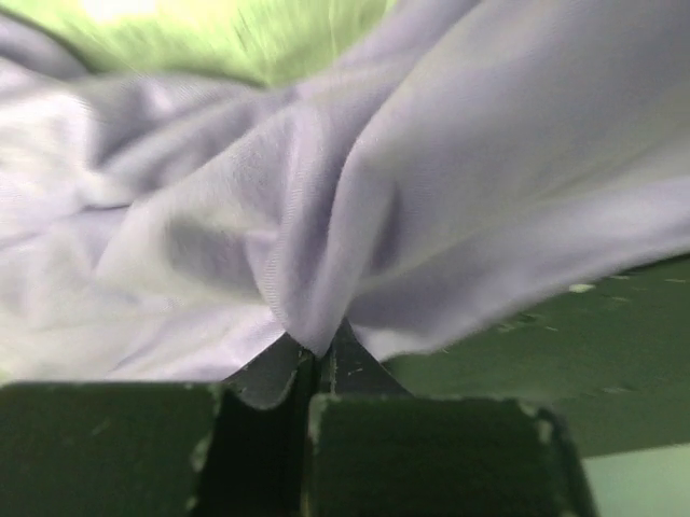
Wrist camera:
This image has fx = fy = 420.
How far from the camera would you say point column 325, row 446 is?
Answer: Approx. 31 mm
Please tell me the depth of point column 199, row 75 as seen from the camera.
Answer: Approx. 126 mm
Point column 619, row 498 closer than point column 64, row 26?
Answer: No
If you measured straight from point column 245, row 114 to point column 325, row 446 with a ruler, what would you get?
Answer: Approx. 118 mm
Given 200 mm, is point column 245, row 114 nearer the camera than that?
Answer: Yes
